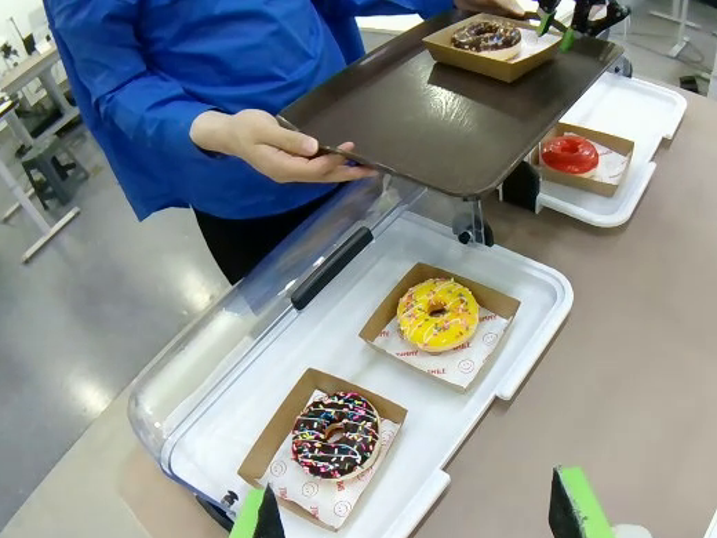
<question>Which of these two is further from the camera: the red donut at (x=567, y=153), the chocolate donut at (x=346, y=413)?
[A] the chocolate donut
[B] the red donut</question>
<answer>B</answer>
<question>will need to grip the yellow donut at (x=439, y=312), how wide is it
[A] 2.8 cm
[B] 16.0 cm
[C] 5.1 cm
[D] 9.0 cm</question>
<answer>D</answer>
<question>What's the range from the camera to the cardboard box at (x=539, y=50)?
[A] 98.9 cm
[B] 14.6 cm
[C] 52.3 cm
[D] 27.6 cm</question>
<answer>C</answer>
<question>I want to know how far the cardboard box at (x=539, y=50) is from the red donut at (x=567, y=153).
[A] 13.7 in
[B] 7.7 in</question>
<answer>B</answer>
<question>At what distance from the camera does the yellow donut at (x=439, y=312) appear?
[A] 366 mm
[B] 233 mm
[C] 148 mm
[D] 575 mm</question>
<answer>D</answer>
